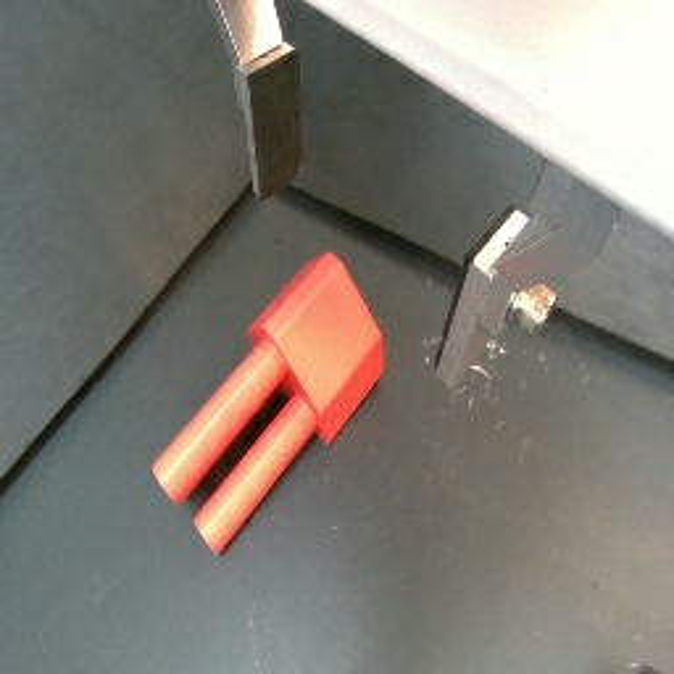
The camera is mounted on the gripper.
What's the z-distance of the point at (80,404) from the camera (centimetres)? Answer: Around 22.2 centimetres.
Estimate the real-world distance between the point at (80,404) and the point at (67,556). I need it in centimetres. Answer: Around 6.3 centimetres.
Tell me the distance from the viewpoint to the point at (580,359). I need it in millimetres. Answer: Around 210 millimetres.
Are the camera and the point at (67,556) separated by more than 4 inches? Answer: Yes.
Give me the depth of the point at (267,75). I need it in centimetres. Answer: Around 13.1 centimetres.
